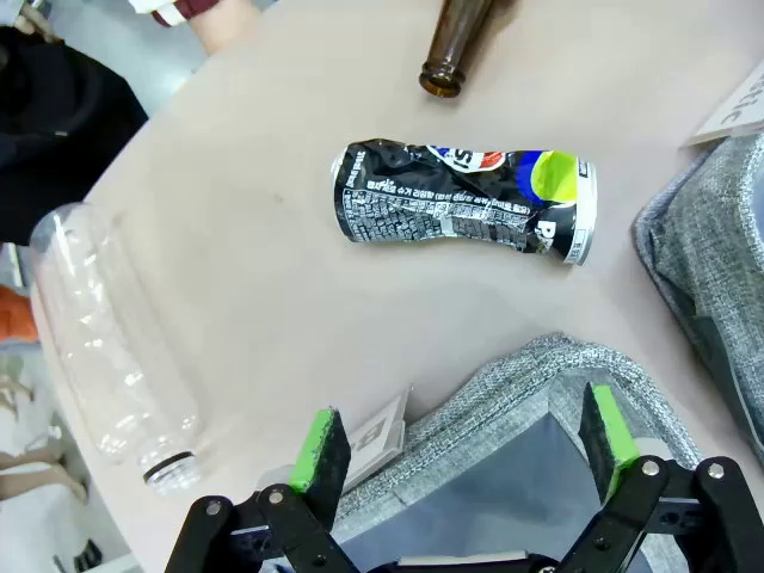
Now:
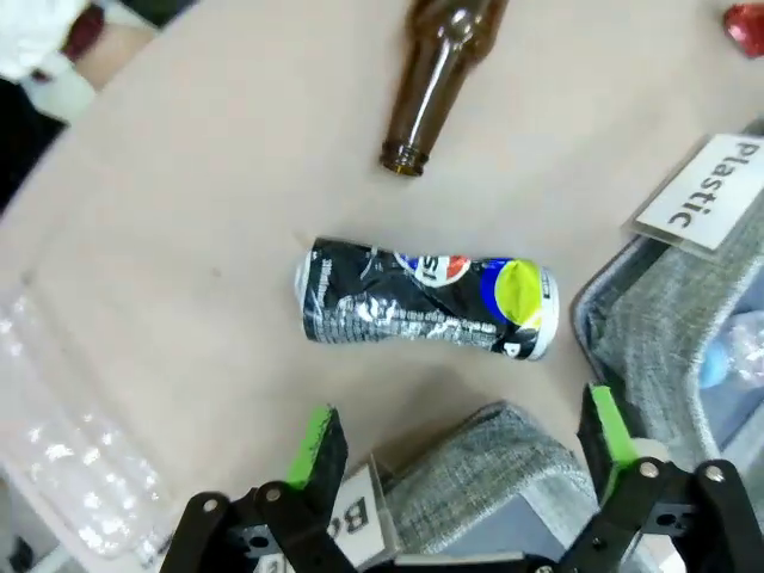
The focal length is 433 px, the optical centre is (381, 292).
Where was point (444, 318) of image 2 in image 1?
[473, 197]
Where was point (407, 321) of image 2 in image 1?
[434, 201]
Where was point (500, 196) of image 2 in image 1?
[546, 118]
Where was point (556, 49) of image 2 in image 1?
out of view
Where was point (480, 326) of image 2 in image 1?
[512, 207]
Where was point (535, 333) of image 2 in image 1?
[571, 210]
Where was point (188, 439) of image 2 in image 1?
[231, 365]
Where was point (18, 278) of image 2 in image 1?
[109, 222]
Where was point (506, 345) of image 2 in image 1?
[540, 224]
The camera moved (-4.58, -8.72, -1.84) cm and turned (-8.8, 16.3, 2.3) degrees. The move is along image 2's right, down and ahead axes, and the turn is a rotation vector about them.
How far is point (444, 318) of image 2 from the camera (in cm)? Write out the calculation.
Match in image 1: (473, 197)
Lens distortion: small
Corrected for the turn = (473, 197) rotated by (8.8, -16.3, -2.3) degrees = (344, 125)
Disparity in y = 125 - 318 = -193 px
Pixels from centre = 125 - 292 = -167 px
Depth = (focal length · move down - pixels from centre · move ahead) / disparity = (433 · (-8.72) - (-167) · (-1.84)) / (-193) = (-3775.76 - 307.28) / (-193) = -4083.04 / (-193) = 21.2 cm
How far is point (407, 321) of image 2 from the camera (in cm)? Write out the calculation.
Match in image 1: (434, 201)
Lens distortion: small
Corrected for the turn = (434, 201) rotated by (8.8, -16.3, -2.3) degrees = (304, 128)
Disparity in y = 128 - 321 = -193 px
Pixels from centre = 128 - 292 = -164 px
Depth = (focal length · move down - pixels from centre · move ahead) / disparity = (433 · (-8.72) - (-164) · (-1.84)) / (-193) = (-3775.76 - 301.76) / (-193) = -4077.52 / (-193) = 21.1 cm
